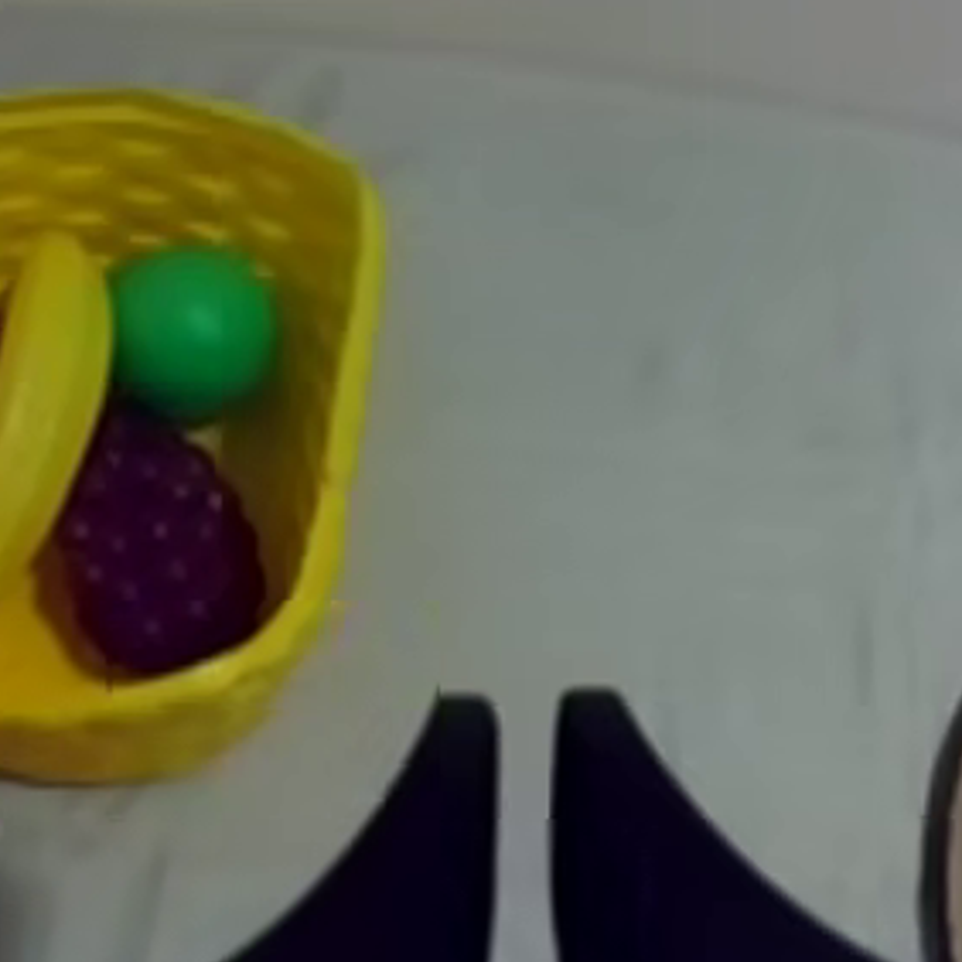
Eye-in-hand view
If a cover slid in from the right edge of the image, would the banana be hidden before or after the round green fruit near column 192, row 332? -> after
When the round green fruit near column 192, row 332 is spotted before the banana during a straight side-to-side glance across the photo, toward which side, left or right, is the glance moving? -> left
